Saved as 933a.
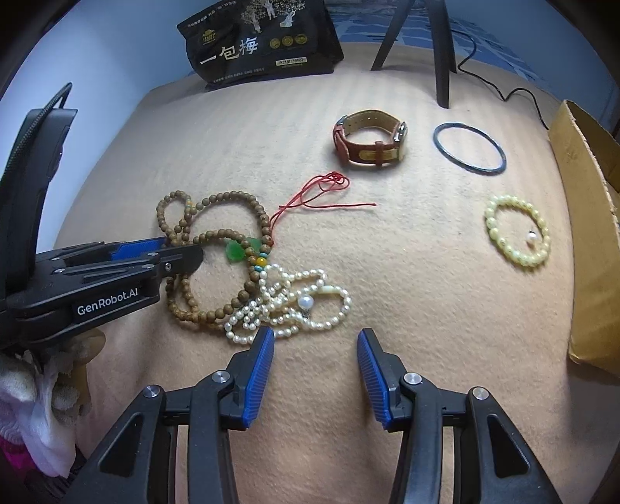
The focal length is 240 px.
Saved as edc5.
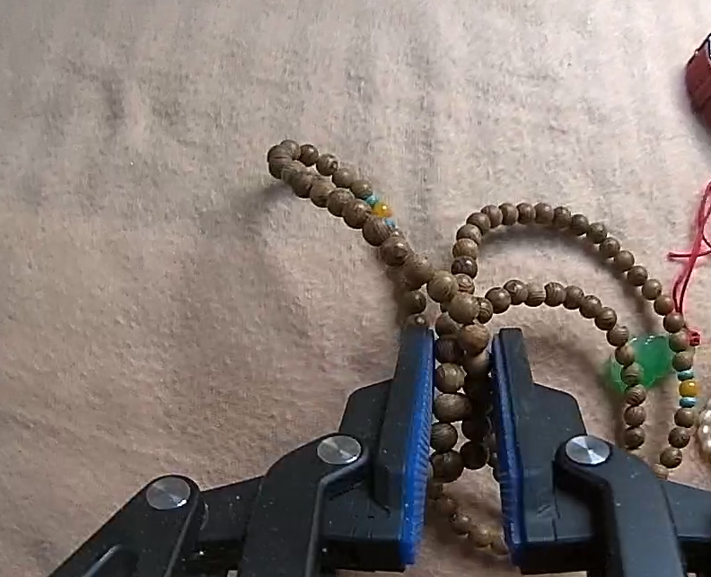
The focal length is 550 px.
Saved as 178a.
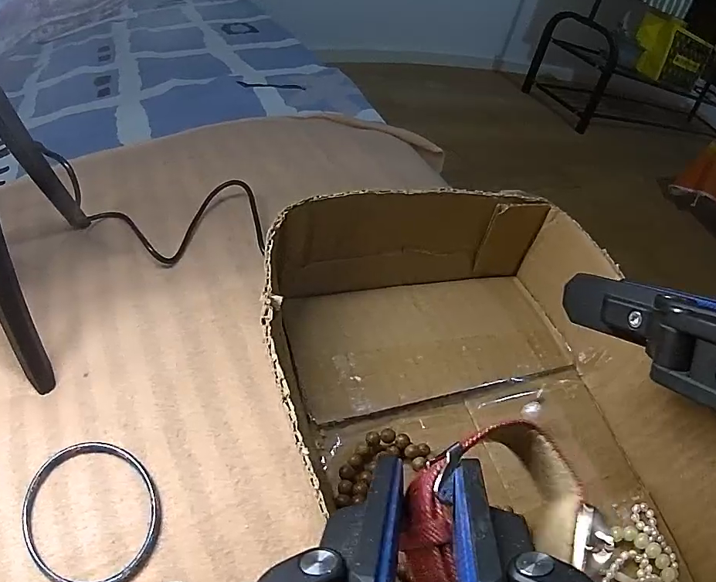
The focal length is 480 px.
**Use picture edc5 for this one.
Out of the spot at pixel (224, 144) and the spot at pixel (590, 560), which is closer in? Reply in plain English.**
When the spot at pixel (224, 144) and the spot at pixel (590, 560) are compared by distance to the camera, the closer is the spot at pixel (590, 560).

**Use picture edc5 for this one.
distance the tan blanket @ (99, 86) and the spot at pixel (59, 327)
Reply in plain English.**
A string stretched from the tan blanket @ (99, 86) to the spot at pixel (59, 327) would measure 8.3cm.

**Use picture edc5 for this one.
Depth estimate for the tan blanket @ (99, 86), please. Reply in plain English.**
From the lens, the tan blanket @ (99, 86) is about 17.1cm away.

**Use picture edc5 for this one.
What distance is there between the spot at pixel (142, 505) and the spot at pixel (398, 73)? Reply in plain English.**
The direct distance between the spot at pixel (142, 505) and the spot at pixel (398, 73) works out to 15.4cm.

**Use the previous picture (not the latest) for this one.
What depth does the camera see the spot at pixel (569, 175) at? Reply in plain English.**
The distance from the camera to the spot at pixel (569, 175) is 17.0cm.

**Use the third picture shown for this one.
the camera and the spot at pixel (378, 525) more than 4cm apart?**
yes

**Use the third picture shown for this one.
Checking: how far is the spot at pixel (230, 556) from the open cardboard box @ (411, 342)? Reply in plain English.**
The segment joining the spot at pixel (230, 556) and the open cardboard box @ (411, 342) has a length of 14.0cm.

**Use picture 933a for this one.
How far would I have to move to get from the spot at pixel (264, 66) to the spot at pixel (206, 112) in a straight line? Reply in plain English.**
The actual distance between the spot at pixel (264, 66) and the spot at pixel (206, 112) is close to 11.0cm.

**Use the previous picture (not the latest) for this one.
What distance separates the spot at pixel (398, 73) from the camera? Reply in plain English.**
The spot at pixel (398, 73) sits 17.7cm from the camera.

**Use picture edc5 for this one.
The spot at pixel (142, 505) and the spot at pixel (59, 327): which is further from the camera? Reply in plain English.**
Between the spot at pixel (142, 505) and the spot at pixel (59, 327), the more distant from the lens is the spot at pixel (59, 327).

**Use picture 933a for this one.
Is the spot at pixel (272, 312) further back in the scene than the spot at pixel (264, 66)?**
no

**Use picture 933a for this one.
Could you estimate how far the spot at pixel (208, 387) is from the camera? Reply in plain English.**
Along the camera's viewing axis, the spot at pixel (208, 387) is 6.7cm out.

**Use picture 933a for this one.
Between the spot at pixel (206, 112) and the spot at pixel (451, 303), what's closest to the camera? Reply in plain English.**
Of the spot at pixel (206, 112) and the spot at pixel (451, 303), the lower depth value goes to the spot at pixel (451, 303).

